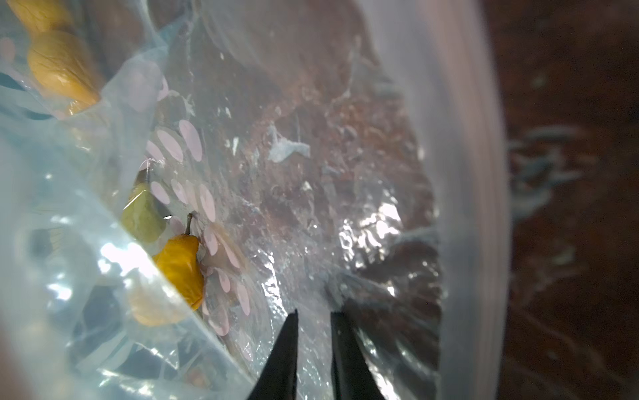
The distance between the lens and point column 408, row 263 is 6.2 cm.
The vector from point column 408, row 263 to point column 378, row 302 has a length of 2.1 cm.
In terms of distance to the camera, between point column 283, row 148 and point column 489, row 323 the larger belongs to point column 283, row 148.
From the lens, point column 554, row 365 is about 4.5 cm away.
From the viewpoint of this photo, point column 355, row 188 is 6.7 cm away.
